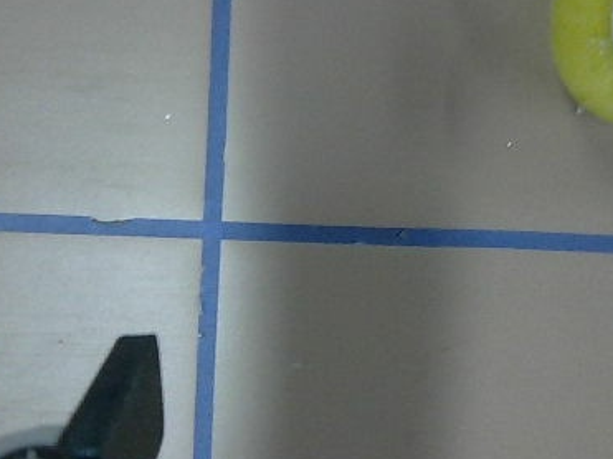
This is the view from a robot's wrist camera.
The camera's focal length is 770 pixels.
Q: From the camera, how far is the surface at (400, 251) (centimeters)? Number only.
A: 41.9
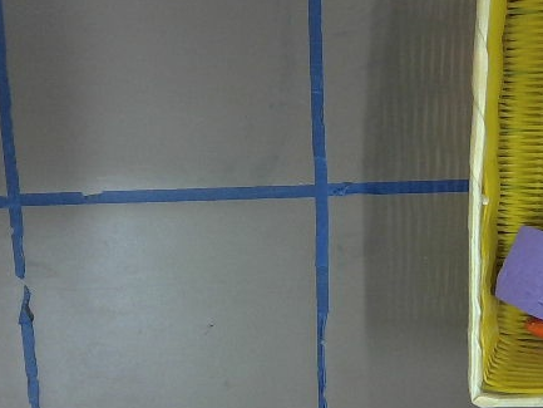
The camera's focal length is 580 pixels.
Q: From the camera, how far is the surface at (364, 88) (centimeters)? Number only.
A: 45.5
